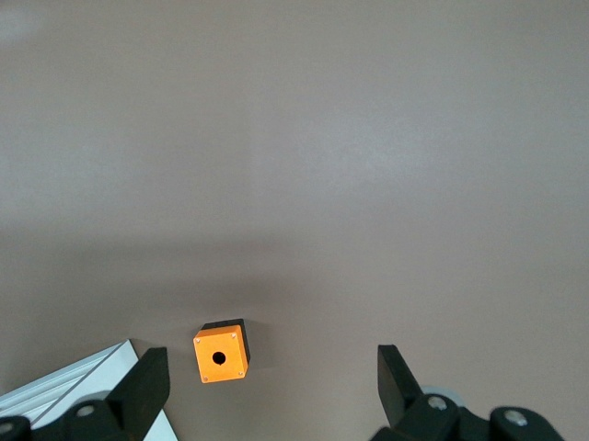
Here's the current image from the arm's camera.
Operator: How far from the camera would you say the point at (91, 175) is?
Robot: 61.4 cm.
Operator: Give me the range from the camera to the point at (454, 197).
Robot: 59.6 cm, roughly.
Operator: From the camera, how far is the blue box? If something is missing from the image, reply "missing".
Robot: missing
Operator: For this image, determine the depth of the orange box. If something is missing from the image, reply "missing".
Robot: About 58.7 cm from the camera.
